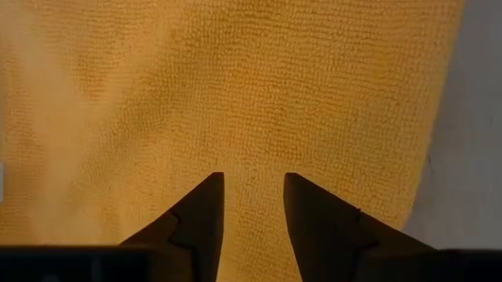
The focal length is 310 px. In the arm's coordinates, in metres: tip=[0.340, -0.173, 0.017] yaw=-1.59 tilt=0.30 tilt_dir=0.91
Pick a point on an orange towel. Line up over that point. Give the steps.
Orange towel: pixel (211, 87)
Where the gripper would land: (269, 172)
Gap right in the image ≈ -0.026 m
Gap up in the image ≈ 0.036 m
Image right, in the arm's axes = (cos(yaw), sin(yaw)) = (cos(-1.59), sin(-1.59)) = (-0.019, -1.000)
Image up, in the arm's axes = (-sin(yaw), cos(yaw)) = (1.000, -0.019)
Move = gap right × image right + gap up × image up = -0.026 × (-0.019, -1.000) + 0.036 × (1.000, -0.019) = (0.036, 0.025) m
Goal = tip + move = (0.340, -0.173) + (0.036, 0.025) = (0.376, -0.148) m
Distance to move = √(0.036² + 0.025²) = 0.044 m
Lined up already (within 0.02 m)? 0.044 ≥ 0.02, so no
